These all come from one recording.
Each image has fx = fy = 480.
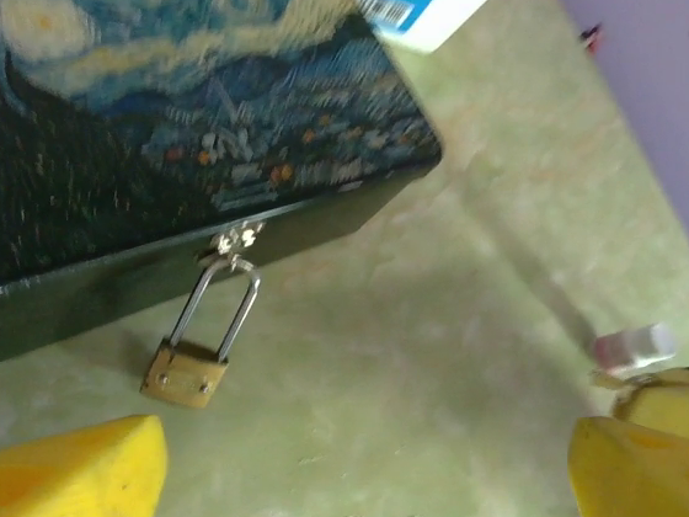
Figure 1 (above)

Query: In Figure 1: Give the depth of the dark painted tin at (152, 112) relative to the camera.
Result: 17.6 centimetres
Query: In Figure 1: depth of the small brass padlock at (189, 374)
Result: 21.0 centimetres
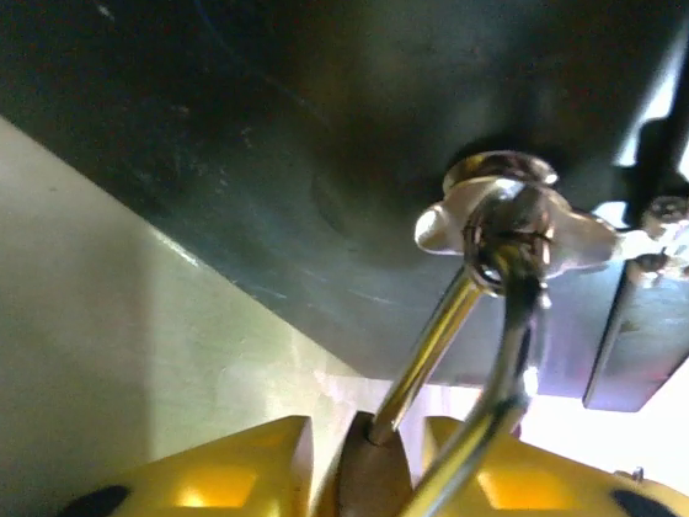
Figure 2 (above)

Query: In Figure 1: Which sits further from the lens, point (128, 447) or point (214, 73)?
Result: Point (214, 73)
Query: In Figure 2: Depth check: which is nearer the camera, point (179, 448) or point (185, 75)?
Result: Point (185, 75)
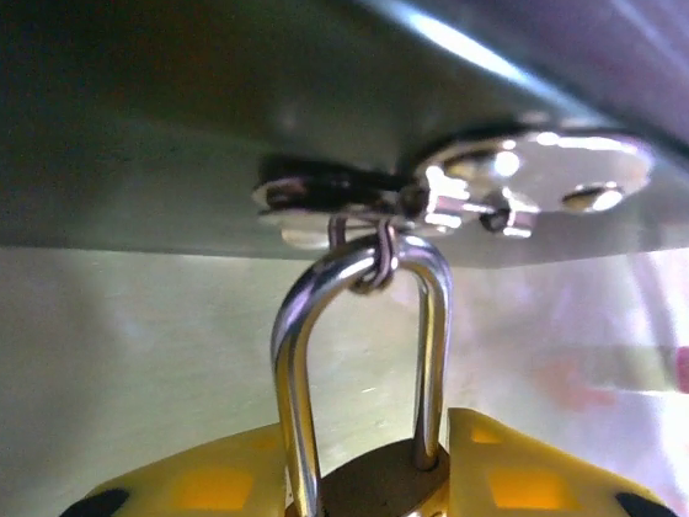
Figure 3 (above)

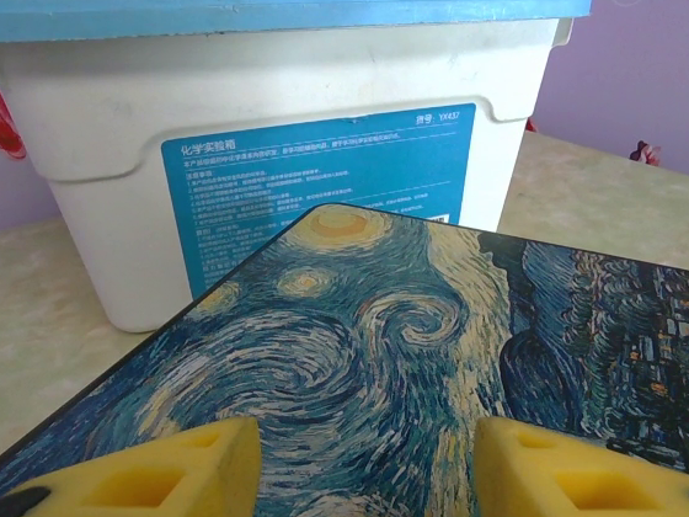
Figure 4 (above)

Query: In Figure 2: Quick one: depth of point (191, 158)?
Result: 6.4 centimetres
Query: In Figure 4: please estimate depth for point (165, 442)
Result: 7.9 centimetres
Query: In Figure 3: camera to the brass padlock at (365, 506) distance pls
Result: 6.9 centimetres
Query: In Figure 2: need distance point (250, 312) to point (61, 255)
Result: 4.6 centimetres
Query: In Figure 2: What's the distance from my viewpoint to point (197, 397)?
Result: 9.0 centimetres
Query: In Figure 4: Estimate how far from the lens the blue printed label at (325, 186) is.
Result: 27.8 centimetres
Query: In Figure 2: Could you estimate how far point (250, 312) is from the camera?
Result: 10.6 centimetres
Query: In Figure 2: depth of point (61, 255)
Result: 6.5 centimetres
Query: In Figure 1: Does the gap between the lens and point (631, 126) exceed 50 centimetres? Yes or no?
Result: Yes
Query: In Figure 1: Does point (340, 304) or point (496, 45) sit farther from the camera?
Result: Point (496, 45)
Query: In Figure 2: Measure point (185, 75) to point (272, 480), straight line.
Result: 5.2 centimetres
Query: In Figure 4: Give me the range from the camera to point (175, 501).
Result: 6.4 centimetres
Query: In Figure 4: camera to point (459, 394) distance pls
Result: 13.3 centimetres
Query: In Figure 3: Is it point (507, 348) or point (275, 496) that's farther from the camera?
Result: Point (507, 348)
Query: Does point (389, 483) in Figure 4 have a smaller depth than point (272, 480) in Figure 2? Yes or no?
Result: No
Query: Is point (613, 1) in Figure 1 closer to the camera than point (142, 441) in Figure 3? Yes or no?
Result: No
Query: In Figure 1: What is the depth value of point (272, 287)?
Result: 26.7 centimetres
